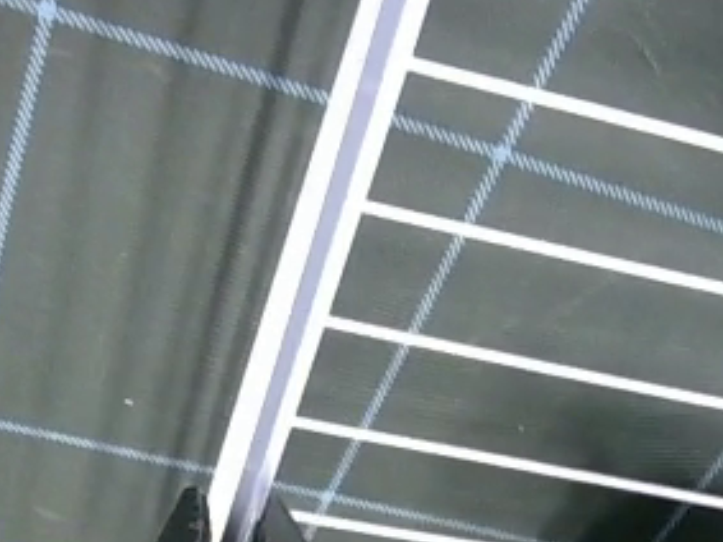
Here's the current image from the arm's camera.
distance from camera to the spot at (126, 198)? In cm, please. Roughly is fine. Use a full sentence. The range from the camera to the spot at (126, 198) is 23cm.
Quick sanity check: the spot at (624, 149) more than 60cm out from the camera? (Y/N) N.
Depth difference? the spot at (52, 456) vs. the spot at (167, 141). In cm, please. Roughly is fine. Use a full sentence. Seen from the camera, the spot at (52, 456) lies further off than the spot at (167, 141) by about 4cm.
The spot at (338, 456) is how far from the camera? In cm, please. Roughly is fine. Use a full sentence. The photo places the spot at (338, 456) at a depth of 27cm.
